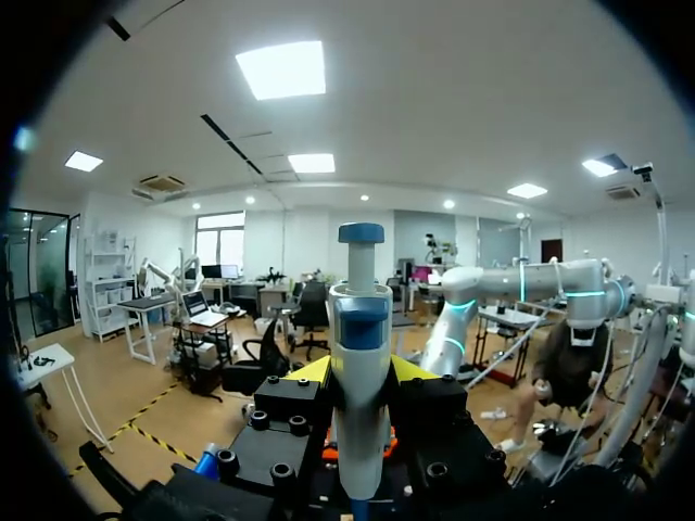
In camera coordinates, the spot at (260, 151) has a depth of 240cm.
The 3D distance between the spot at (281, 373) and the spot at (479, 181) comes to 389cm.
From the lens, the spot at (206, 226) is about 518cm away.
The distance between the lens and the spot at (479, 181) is 331cm.
